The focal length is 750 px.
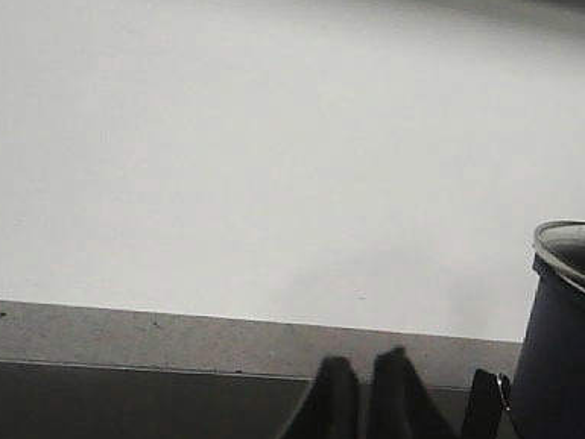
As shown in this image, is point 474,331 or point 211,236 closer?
point 211,236

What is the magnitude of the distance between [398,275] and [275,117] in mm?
163

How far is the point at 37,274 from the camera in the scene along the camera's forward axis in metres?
0.557

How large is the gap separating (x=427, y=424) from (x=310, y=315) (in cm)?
51.0

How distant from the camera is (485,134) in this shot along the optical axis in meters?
0.570

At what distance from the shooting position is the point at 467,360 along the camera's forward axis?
582 mm

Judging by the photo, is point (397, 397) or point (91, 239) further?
point (91, 239)

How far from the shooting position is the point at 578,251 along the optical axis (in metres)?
0.341

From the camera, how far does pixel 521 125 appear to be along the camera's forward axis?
0.572m

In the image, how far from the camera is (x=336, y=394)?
3.85 inches

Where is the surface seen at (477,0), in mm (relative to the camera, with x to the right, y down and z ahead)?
(136, -161, 539)

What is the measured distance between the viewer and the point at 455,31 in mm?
543

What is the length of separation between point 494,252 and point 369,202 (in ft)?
0.384

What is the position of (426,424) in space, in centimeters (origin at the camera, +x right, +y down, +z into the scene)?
(1.6, 2.5, 9.0)

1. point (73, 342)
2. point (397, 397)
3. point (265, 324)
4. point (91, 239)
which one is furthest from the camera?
point (265, 324)

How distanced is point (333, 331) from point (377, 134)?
161mm

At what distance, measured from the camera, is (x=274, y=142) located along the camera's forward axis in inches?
21.61

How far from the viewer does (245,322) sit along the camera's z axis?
590mm

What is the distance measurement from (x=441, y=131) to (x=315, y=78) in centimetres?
10.7

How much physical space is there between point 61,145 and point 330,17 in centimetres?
20.5

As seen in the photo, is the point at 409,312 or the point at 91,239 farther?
the point at 409,312

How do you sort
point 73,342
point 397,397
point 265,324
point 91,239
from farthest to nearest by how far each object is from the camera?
1. point 265,324
2. point 91,239
3. point 73,342
4. point 397,397

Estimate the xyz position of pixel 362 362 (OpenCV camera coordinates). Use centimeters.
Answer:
(5.2, 10.5, 55.2)
